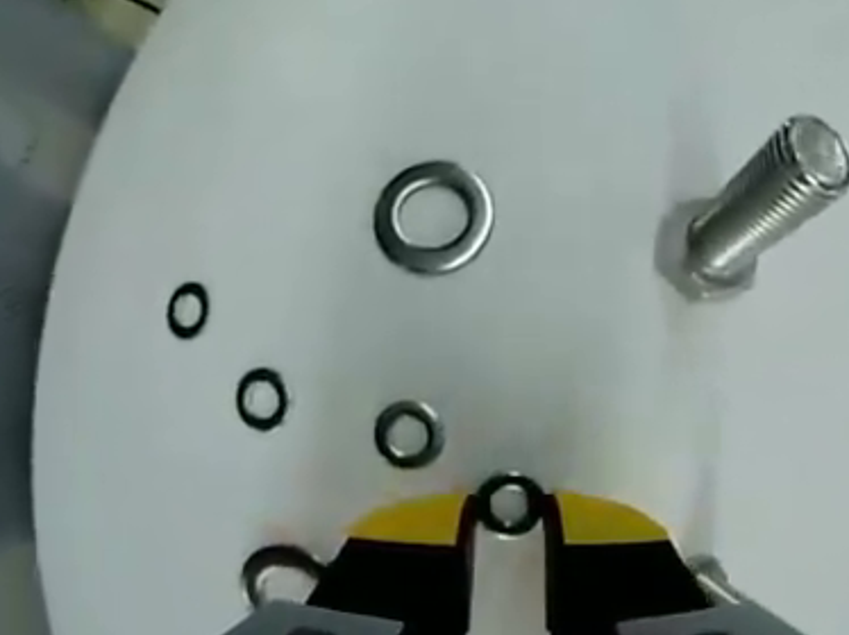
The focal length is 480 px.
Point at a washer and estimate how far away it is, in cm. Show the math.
Pixel: (418, 259)
Edge pixels: (375, 217), (491, 217)
Apparent size = 491 - 375 = 116 px
Actual size ~ 3.4 cm
Depth = focal length * actual size / apparent size = 480 * 3.4 / 116 = 14.1 cm
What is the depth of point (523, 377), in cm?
12.8
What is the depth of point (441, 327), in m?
0.132
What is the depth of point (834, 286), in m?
0.132
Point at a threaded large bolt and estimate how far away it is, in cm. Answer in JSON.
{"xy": [793, 180], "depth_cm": 7.7}
